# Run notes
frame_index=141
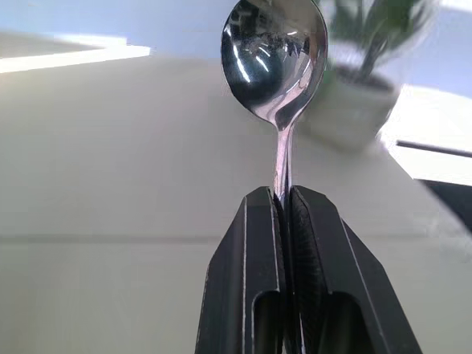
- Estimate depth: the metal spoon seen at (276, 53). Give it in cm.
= 11.2
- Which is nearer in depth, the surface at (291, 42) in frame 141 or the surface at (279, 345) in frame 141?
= surface at (279, 345) in frame 141
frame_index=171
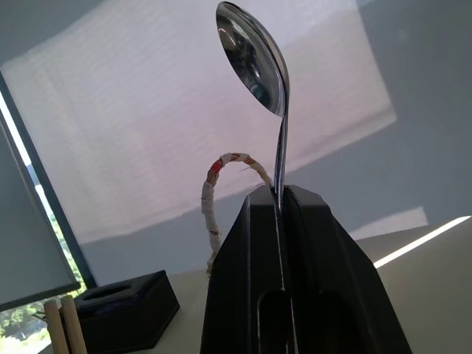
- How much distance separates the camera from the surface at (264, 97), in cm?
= 11.7
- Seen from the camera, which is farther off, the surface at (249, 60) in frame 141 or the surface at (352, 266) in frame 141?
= surface at (249, 60) in frame 141
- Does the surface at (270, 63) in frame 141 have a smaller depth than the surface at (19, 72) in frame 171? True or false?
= true
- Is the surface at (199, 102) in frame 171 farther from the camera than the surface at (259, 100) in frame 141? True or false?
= true
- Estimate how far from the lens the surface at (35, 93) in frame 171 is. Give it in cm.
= 99.9
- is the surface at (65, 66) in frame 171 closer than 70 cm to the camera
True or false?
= false
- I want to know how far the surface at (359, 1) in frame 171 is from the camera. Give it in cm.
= 71.1
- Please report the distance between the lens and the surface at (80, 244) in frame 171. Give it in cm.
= 112.3
